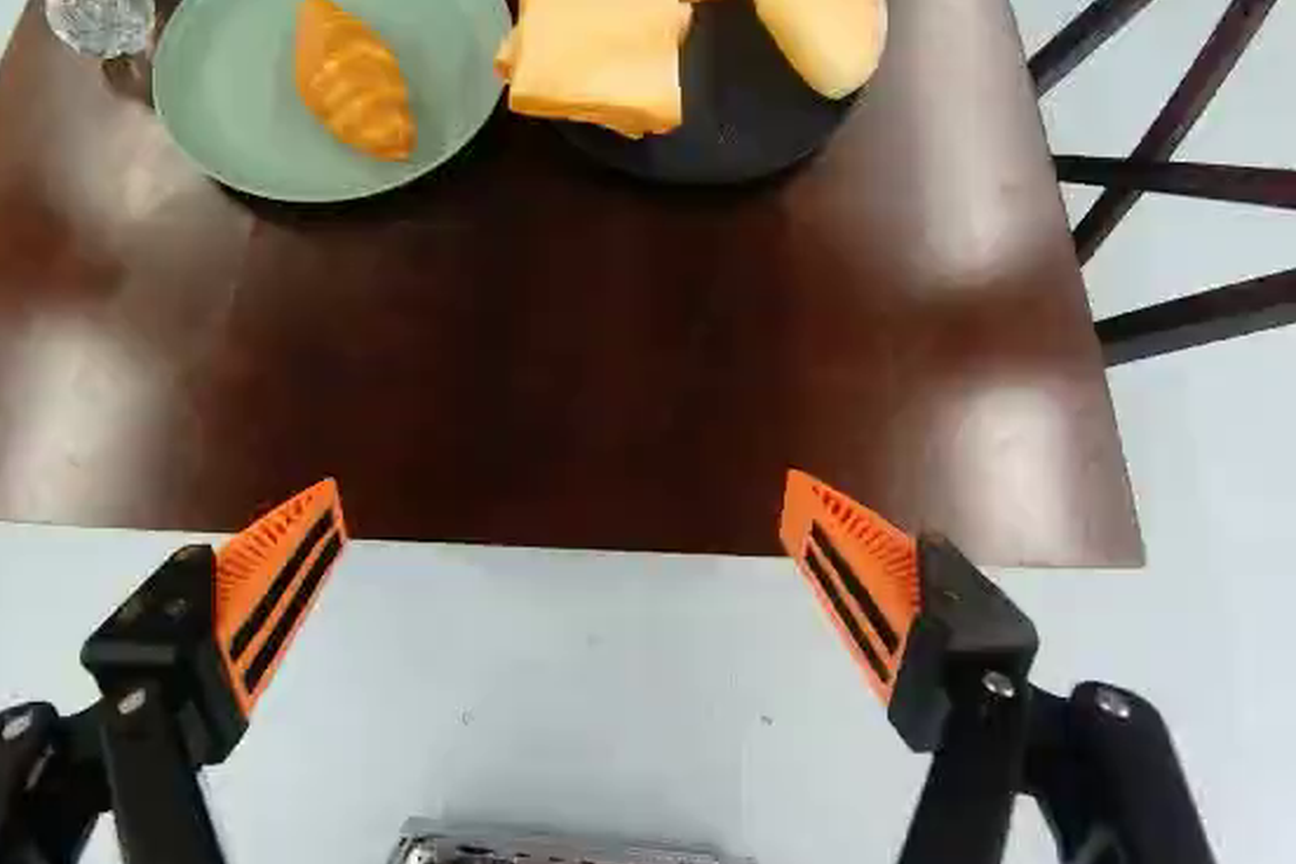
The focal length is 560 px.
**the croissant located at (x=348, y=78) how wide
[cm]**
Around 6.5 cm across.

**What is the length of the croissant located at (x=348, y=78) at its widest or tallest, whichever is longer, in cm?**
I make the croissant located at (x=348, y=78) about 11.7 cm.

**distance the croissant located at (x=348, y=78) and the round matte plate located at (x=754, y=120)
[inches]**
Straight line: 10.8 in.

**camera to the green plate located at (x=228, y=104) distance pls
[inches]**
Roughly 15.8 in.

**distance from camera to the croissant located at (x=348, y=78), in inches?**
It's 14.3 in away.

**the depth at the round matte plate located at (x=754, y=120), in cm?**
That's 39.3 cm.

